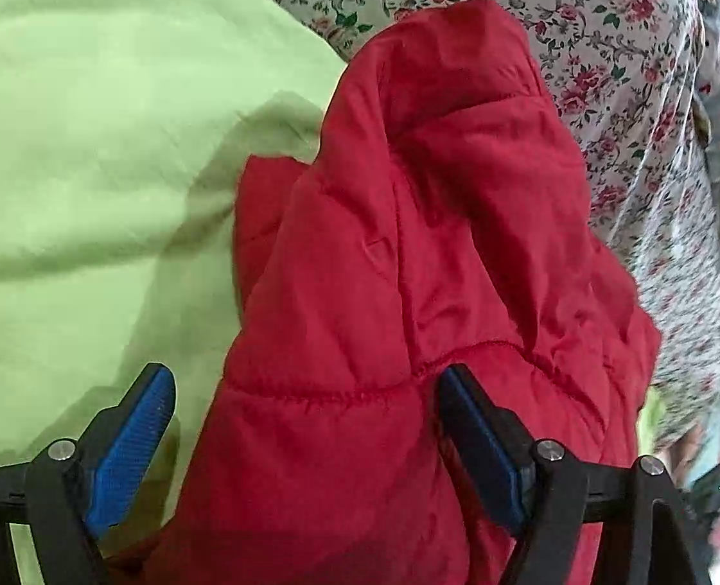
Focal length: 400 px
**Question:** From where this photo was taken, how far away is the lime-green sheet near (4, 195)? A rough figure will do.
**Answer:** 103 millimetres

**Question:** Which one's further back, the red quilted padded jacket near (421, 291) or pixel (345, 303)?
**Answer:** the red quilted padded jacket near (421, 291)

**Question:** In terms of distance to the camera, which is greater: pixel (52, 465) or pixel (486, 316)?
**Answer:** pixel (486, 316)

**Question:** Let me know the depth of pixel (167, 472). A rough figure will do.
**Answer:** 124 millimetres

